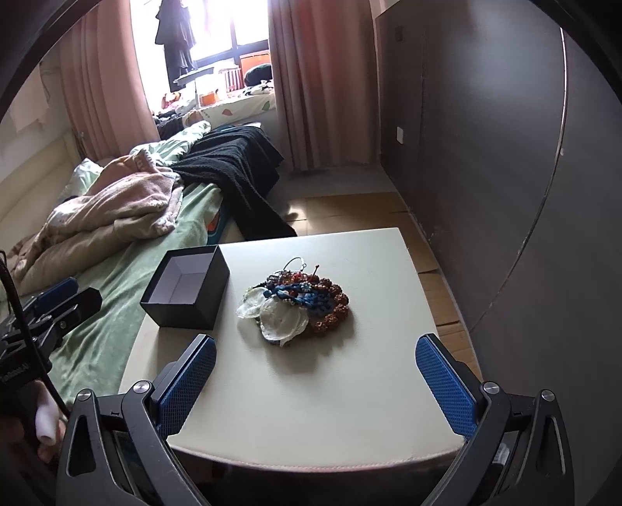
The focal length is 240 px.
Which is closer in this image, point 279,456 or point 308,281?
point 279,456

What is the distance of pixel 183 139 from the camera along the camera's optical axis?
3.275 ft

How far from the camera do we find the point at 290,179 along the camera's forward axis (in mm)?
1596

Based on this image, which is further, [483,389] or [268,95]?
[268,95]

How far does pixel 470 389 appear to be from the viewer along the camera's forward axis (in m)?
0.062

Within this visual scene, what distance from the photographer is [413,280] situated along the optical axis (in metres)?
0.315

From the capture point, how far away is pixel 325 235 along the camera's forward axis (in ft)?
1.351

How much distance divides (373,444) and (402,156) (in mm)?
1318

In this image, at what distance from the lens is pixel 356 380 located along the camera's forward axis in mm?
233

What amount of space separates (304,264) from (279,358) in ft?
0.508

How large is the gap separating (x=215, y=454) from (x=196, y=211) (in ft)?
1.876

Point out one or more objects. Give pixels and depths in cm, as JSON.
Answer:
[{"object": "counter", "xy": [311, 409], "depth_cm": 21.6}]

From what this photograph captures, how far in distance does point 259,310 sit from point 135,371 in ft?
0.696

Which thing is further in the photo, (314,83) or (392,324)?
(314,83)

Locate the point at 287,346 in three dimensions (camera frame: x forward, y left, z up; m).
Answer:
(0.274, 0.033, -0.093)

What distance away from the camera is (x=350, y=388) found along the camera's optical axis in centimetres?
22.8

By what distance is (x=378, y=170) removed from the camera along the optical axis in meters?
1.545

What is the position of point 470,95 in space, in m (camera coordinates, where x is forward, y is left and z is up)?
(0.455, -0.460, 0.508)
